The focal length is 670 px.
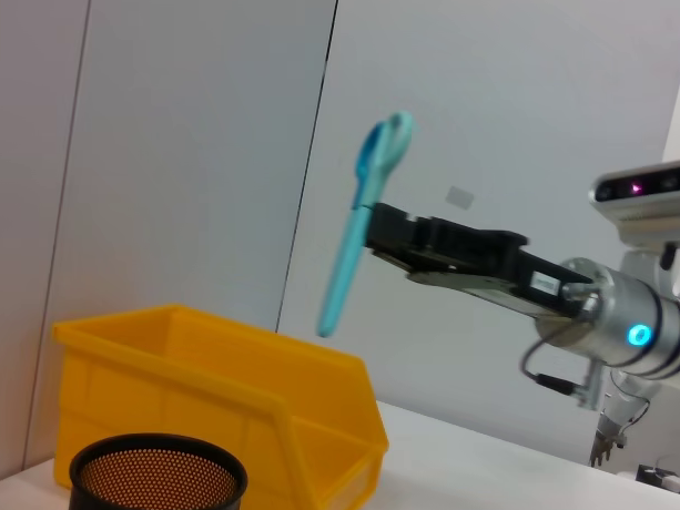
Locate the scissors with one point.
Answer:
(357, 227)

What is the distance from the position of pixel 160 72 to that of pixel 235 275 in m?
0.256

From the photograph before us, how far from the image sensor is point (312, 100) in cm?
81.8

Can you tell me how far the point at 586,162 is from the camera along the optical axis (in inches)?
29.26

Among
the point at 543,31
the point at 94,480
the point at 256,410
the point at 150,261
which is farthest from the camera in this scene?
the point at 543,31

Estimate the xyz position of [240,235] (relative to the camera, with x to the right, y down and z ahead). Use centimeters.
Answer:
(-10.8, -2.1, 72.7)

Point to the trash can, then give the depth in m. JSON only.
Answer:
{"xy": [209, 378], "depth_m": 0.419}

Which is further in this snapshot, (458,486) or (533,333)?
(533,333)

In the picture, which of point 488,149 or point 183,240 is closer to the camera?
point 183,240

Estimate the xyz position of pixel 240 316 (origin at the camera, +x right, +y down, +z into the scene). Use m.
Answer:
(-0.114, 0.071, 0.772)

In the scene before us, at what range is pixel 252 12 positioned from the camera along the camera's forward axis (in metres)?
0.656

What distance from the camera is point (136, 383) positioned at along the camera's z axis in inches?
17.46

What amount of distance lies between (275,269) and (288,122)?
182 mm

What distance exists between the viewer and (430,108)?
793 mm

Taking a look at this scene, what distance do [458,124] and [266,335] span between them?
36.9cm

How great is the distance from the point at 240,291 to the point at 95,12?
14.04 inches

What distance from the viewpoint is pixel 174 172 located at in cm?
59.4

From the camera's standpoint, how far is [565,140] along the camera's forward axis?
748mm

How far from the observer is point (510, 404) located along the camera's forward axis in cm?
78.7
